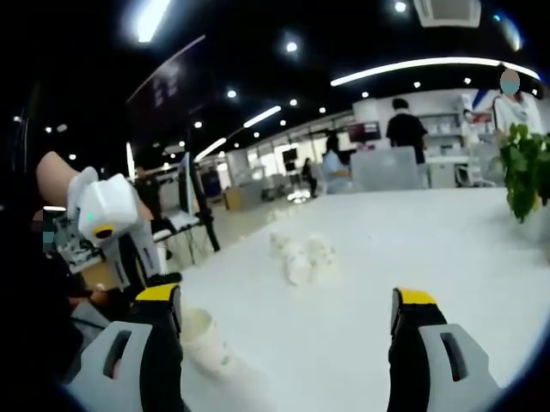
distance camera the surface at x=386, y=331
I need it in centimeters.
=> 19.2
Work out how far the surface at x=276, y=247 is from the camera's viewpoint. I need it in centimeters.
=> 50.3
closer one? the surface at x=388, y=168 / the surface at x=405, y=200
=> surface at x=405, y=200
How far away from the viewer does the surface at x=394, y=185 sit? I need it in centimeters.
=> 94.3
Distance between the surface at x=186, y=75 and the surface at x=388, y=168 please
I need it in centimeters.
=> 113.2
